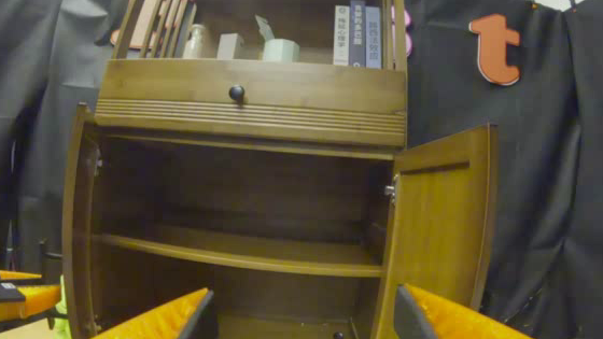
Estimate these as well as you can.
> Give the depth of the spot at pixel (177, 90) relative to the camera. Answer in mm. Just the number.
567
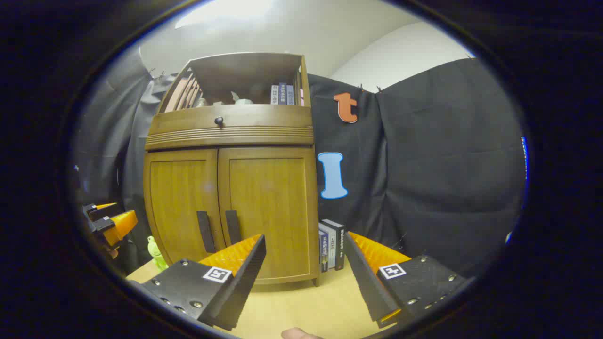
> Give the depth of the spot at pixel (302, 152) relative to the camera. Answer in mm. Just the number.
448
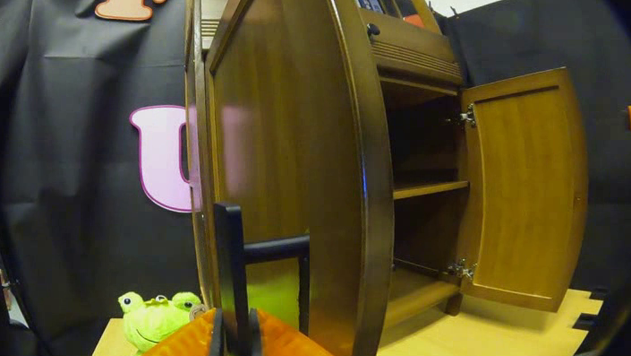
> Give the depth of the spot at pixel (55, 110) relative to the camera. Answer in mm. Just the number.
383
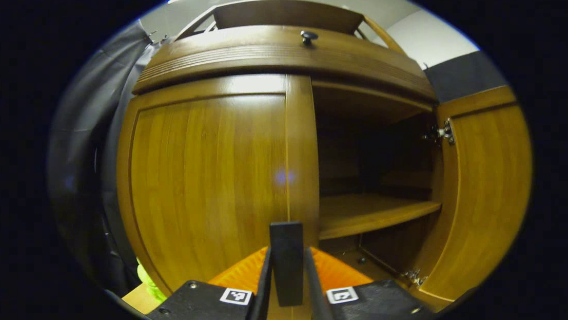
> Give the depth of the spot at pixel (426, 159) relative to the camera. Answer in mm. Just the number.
239
